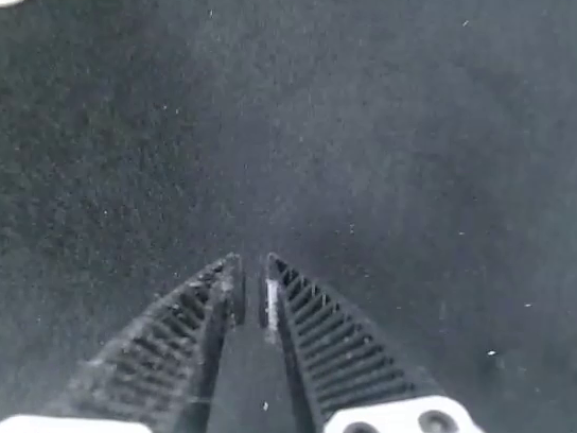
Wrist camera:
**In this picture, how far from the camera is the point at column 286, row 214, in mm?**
Relative to the camera, the point at column 286, row 214 sits at a depth of 199 mm.

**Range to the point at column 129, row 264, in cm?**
Looking through the camera, the point at column 129, row 264 is about 18.1 cm away.

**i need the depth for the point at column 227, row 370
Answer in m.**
The range from the camera to the point at column 227, row 370 is 0.190 m.

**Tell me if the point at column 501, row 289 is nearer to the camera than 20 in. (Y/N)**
Y.

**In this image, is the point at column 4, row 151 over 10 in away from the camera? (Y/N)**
N.

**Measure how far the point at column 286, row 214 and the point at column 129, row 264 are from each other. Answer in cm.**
Measured point to point, the point at column 286, row 214 and the point at column 129, row 264 are 6.5 cm apart.

